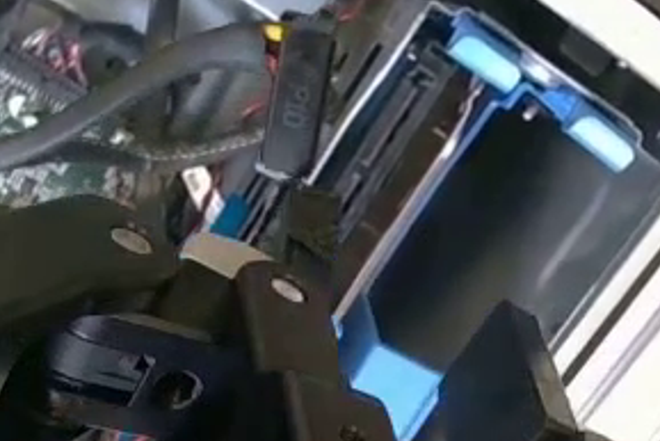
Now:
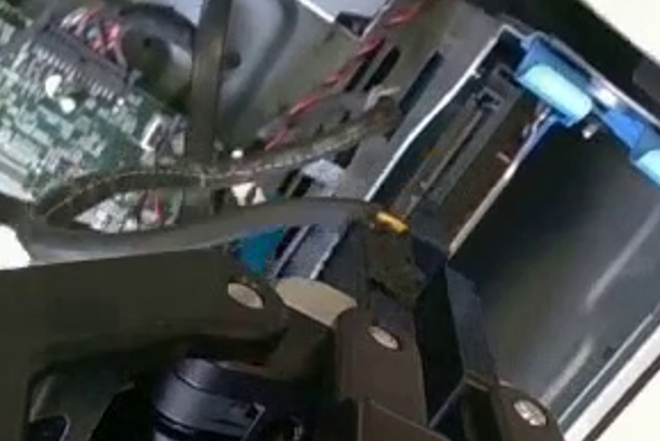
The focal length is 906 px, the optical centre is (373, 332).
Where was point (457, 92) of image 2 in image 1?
[391, 69]
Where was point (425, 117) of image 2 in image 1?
[363, 97]
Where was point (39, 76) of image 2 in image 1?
[3, 97]
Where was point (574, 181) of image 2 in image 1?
[520, 169]
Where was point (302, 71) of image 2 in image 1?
[257, 83]
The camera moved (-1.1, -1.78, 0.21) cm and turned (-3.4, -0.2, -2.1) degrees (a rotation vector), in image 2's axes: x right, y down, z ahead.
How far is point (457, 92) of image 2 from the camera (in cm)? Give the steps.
In image 1: (391, 69)
Lens distortion: small
With the camera's turn undone = (391, 69) rotated by (3.4, 0.2, 2.1) degrees = (405, 11)
Parallax in y = 11 − 92 = -81 px
Pixels from centre = 11 − 332 = -321 px
Depth = (focal length × move down − pixels from centre × move ahead) / parallax = (906 × (-1.78) − (-321) × 0.21) / (-81) = (-1612.68 − (-67.41)) / (-81) = -1545.27 / (-81) = 19.1 cm
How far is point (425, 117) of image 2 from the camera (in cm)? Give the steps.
In image 1: (363, 97)
Lens distortion: small
With the camera's turn undone = (363, 97) rotated by (3.4, 0.2, 2.1) degrees = (376, 39)
Parallax in y = 39 − 117 = -78 px
Pixels from centre = 39 − 332 = -293 px
Depth = (focal length × move down − pixels from centre × move ahead) / parallax = (906 × (-1.78) − (-293) × 0.21) / (-78) = (-1612.68 − (-61.53)) / (-78) = -1551.15 / (-78) = 19.9 cm
